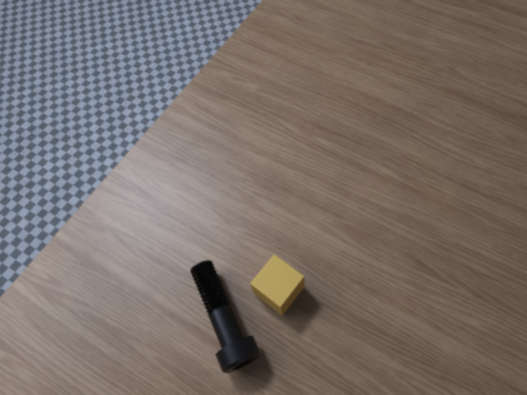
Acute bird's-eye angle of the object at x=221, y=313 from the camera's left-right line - 65 deg
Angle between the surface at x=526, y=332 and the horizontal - 0 deg
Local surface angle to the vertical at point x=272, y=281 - 90 deg
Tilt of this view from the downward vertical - 27 deg
